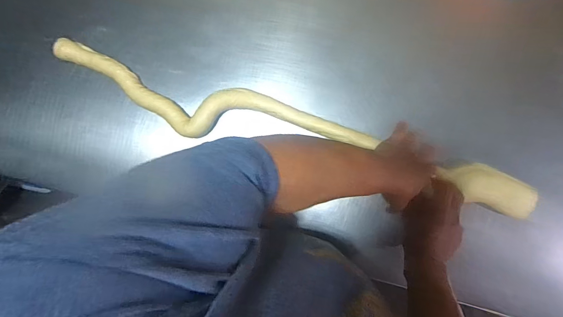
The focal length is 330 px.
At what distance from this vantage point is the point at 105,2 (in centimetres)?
62.0

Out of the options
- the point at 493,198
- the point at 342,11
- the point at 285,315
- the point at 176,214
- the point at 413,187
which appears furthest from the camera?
the point at 342,11

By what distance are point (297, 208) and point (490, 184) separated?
0.393m

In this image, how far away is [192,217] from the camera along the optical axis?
0.212m

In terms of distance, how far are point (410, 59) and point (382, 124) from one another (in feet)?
0.445

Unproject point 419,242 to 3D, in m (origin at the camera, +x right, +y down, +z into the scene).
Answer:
(0.210, 0.128, 0.506)

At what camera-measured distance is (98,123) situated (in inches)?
23.98

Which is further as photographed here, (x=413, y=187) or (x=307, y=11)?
(x=307, y=11)

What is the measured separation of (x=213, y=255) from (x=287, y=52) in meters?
0.478

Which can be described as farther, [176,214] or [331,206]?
[331,206]

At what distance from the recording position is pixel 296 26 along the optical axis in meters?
0.608

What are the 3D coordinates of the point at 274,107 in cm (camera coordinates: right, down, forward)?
(-1.2, -8.9, 57.7)

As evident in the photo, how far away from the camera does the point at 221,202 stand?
239 mm

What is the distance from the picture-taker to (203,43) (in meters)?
0.598

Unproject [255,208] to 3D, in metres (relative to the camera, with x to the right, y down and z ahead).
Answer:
(-0.021, 0.041, 0.270)

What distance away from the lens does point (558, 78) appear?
57.3 cm

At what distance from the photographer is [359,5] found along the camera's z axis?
24.15 inches

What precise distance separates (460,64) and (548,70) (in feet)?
0.462

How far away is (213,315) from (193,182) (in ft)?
0.305

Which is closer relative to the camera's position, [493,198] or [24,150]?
[493,198]

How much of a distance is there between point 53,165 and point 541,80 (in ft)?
2.945

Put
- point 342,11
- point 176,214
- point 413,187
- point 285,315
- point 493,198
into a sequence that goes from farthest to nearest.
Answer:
point 342,11, point 493,198, point 413,187, point 285,315, point 176,214

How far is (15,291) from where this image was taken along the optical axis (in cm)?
12.7
